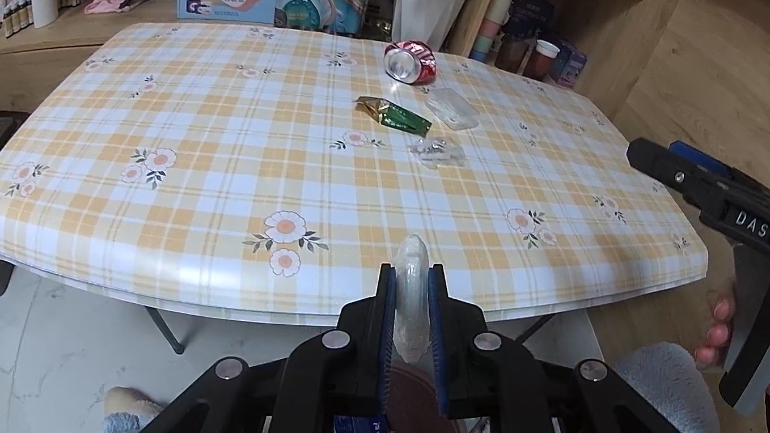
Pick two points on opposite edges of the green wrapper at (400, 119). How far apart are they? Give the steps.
Real size ≈ 10.9 cm
Edge pixels: (357, 99), (427, 132)
Size in pixels = √((427 - 357)² + (132 - 99)²) = 77 px
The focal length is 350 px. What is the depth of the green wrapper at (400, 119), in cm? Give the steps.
Distance from the camera = focal length × real size / size in pixels = 350 × 10.9 / 77 = 49.5 cm
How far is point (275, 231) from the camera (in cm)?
29.9
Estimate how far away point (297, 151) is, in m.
0.386
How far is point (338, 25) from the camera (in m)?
0.683
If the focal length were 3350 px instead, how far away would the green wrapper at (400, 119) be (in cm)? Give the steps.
Distance from the camera = focal length × real size / size in pixels = 3350 × 10.9 / 77 = 474.2 cm
